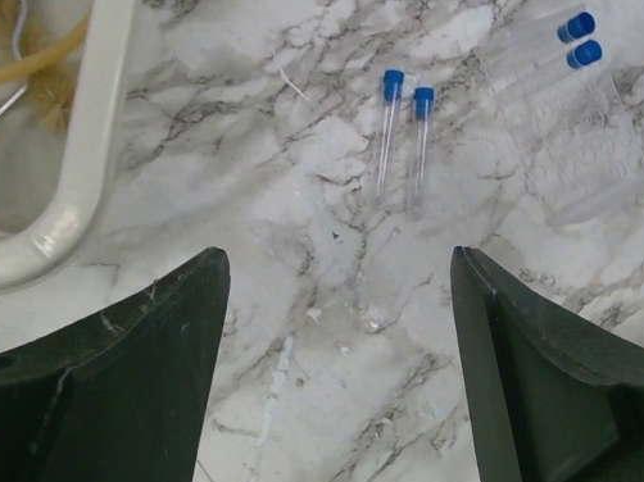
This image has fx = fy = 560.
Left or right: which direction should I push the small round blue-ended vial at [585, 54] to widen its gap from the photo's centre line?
Right

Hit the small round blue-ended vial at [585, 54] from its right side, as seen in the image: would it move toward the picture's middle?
Yes

